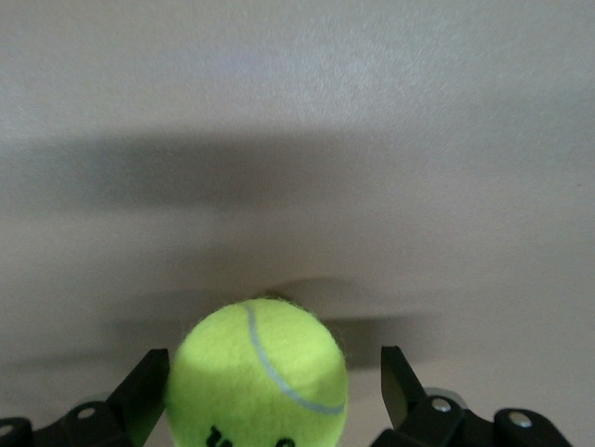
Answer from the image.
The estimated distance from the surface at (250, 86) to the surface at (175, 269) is 3 in.
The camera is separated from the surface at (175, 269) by 6 in.
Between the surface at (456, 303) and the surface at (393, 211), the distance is 2 in.
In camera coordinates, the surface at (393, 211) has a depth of 6 in.
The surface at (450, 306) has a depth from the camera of 6 in.
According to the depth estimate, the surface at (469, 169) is 6 in from the camera.
